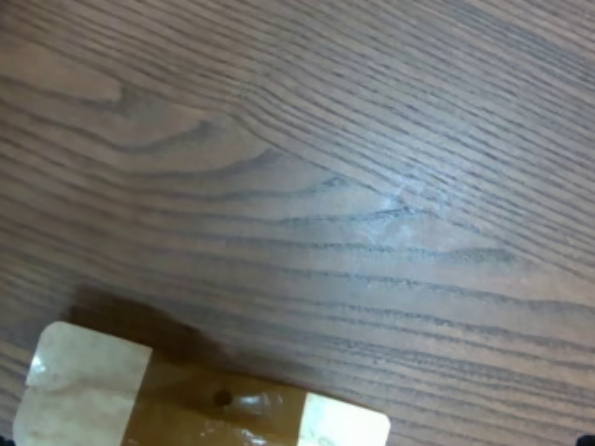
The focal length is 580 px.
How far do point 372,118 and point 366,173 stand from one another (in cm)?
2.4

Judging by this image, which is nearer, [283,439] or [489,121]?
[283,439]

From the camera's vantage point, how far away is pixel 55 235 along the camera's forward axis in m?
0.245

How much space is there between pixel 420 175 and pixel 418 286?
0.163 feet

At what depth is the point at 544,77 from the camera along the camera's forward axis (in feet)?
0.851

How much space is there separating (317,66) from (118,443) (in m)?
0.174

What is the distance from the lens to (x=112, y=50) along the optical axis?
24.4 centimetres

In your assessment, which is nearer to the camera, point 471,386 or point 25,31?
point 25,31

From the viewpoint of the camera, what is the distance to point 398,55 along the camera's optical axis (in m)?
0.254

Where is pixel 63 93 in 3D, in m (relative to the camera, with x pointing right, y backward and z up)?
(-0.098, -0.243, 0.054)

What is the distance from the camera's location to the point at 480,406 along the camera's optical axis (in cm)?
26.4

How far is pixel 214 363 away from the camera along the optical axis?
0.253 meters

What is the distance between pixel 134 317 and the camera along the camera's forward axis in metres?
0.249

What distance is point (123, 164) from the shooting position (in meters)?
0.246

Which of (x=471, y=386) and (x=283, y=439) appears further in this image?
(x=471, y=386)

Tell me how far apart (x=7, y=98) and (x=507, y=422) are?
26.4 cm

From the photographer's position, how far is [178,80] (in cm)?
24.6

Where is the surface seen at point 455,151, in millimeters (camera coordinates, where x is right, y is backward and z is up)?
(69, -258, 31)

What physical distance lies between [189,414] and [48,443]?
0.055 metres

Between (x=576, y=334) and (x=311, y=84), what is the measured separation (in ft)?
0.546

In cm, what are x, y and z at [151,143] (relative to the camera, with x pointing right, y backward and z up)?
(-6.2, -24.6, 3.4)
